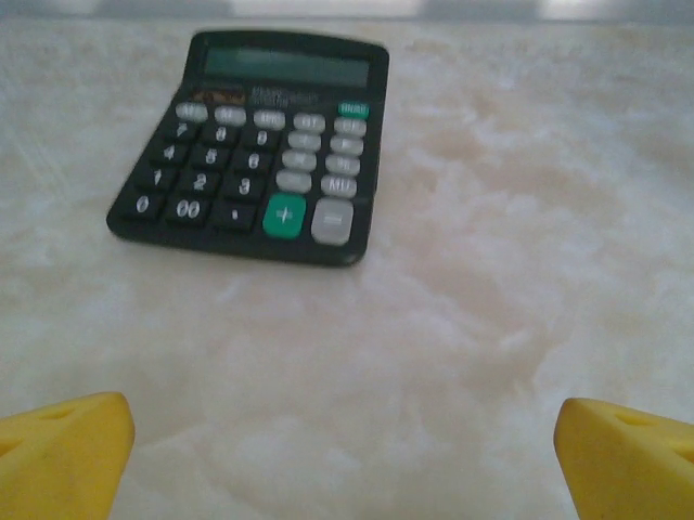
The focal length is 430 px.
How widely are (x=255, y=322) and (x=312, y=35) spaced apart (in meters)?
0.175

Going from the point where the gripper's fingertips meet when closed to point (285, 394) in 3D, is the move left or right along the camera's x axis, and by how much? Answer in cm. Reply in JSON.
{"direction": "left", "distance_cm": 2.0}

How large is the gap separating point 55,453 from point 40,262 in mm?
147

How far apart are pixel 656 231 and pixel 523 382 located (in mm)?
124

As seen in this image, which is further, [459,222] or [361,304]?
[459,222]

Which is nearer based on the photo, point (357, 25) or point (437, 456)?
point (437, 456)

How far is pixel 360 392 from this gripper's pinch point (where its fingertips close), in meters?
0.060

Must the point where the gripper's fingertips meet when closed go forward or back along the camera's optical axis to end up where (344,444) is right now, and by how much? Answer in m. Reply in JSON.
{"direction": "forward", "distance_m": 0.046}

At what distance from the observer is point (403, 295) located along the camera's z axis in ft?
0.596

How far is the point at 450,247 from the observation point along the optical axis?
20.1 cm

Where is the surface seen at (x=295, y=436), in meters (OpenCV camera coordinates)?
(-0.015, 0.057, 0.141)

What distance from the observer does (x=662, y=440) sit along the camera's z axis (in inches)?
2.78

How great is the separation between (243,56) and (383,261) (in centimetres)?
15.3

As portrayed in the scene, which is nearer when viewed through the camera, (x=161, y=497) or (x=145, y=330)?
(x=161, y=497)

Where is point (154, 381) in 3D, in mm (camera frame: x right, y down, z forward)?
(-66, 42, 152)

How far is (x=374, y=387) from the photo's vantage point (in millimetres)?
154

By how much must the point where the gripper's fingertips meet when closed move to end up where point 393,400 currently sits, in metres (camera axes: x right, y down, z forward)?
(0.018, 0.014, 0.057)

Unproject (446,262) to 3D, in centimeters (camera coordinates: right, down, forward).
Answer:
(4.8, 0.0, 19.4)

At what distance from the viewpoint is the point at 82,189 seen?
0.221m

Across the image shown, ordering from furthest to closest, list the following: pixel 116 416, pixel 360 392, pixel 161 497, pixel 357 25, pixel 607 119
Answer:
pixel 357 25
pixel 607 119
pixel 360 392
pixel 161 497
pixel 116 416

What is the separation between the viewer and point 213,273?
0.611ft

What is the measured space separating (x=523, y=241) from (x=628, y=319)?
0.180ft

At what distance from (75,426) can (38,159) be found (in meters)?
0.220

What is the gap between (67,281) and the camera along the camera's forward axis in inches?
7.12

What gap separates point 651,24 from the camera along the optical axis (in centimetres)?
42.1

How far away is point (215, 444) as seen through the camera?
13.9cm

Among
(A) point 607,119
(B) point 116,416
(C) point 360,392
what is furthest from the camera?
(A) point 607,119
